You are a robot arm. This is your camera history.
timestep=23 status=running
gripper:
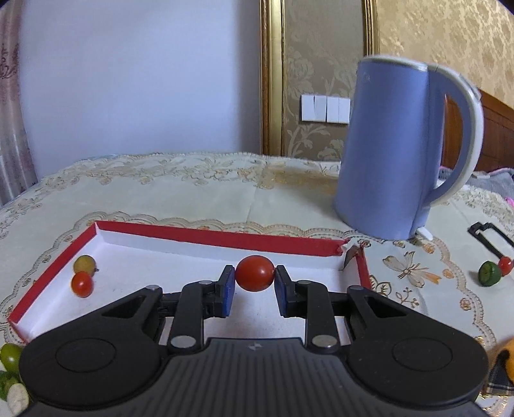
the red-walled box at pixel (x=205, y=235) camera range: 24.8 centimeters.
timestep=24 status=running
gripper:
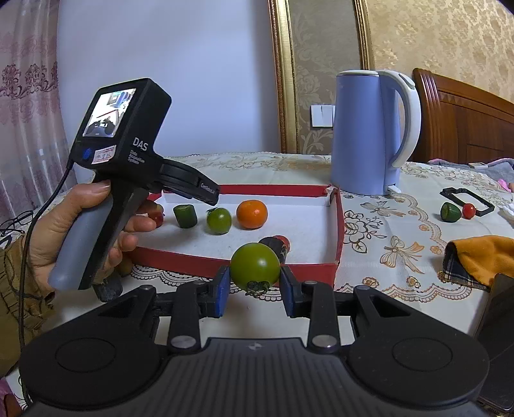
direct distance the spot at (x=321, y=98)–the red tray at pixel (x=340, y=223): 74.9 centimeters.
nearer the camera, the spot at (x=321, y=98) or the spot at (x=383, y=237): The spot at (x=383, y=237).
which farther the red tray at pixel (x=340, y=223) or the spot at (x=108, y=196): The red tray at pixel (x=340, y=223).
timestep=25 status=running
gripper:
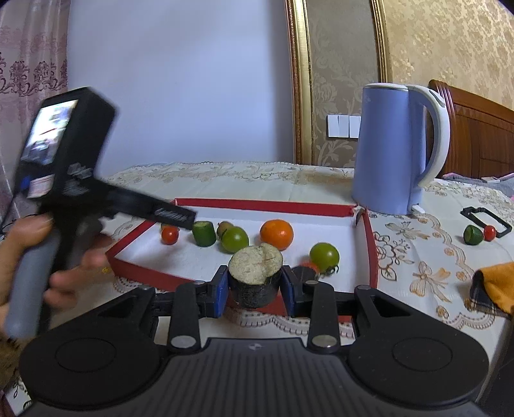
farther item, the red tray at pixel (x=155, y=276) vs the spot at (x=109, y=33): The spot at (x=109, y=33).
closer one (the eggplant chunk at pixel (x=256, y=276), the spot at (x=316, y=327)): The spot at (x=316, y=327).
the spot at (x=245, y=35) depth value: 80.5 centimeters.
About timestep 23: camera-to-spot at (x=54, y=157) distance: 85.6 centimeters.
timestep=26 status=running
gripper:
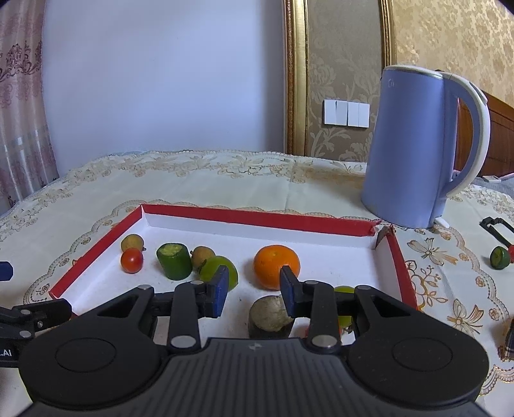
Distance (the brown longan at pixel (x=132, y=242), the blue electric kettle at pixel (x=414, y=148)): 37.1 centimeters.
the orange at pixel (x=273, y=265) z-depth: 20.6 centimeters.
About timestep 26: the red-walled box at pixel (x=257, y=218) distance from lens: 27.9 centimeters.
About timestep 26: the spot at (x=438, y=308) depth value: 17.2 centimeters.
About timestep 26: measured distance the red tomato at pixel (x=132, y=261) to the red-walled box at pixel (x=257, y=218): 14.9 centimeters.
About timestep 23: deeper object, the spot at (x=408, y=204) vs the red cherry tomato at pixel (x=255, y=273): The spot at (x=408, y=204).
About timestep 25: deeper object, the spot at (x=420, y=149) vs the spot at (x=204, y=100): The spot at (x=204, y=100).
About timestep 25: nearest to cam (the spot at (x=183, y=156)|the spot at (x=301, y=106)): The spot at (x=301, y=106).
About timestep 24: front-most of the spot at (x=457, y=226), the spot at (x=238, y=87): The spot at (x=457, y=226).
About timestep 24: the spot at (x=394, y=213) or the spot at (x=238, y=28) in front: The spot at (x=394, y=213).
